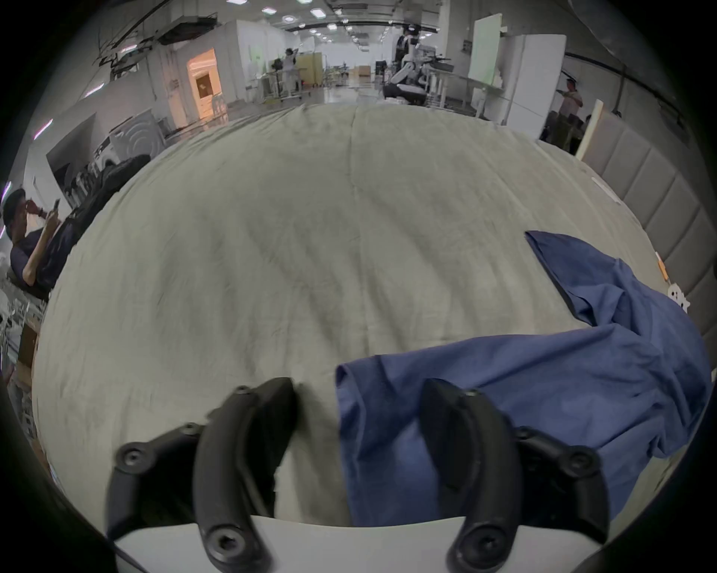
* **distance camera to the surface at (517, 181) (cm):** 24.1
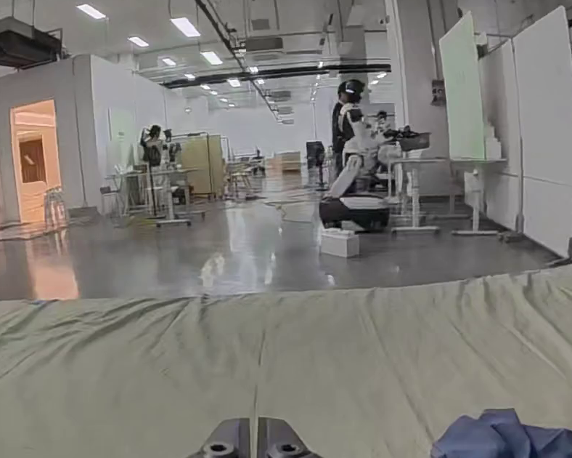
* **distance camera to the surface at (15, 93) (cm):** 636.6
